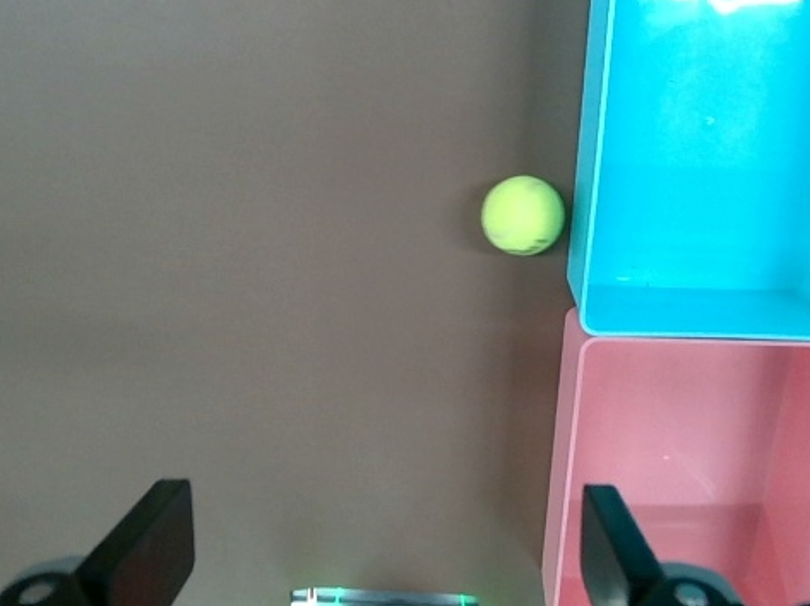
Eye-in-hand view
Straight-line distance, the blue bin seen at (769, 23) to the yellow-green tennis ball seen at (523, 207)?
a. 169mm
b. 260mm
b
